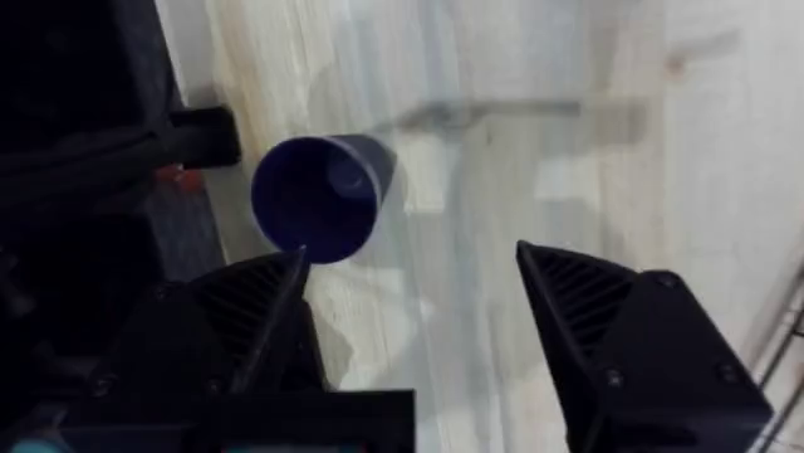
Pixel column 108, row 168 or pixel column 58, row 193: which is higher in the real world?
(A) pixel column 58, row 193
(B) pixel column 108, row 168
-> A
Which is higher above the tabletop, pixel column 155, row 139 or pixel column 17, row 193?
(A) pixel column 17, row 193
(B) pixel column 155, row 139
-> A
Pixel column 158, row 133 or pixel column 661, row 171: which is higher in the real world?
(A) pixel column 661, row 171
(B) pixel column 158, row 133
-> B
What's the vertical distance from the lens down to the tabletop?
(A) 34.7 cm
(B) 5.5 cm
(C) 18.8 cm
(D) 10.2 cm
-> A
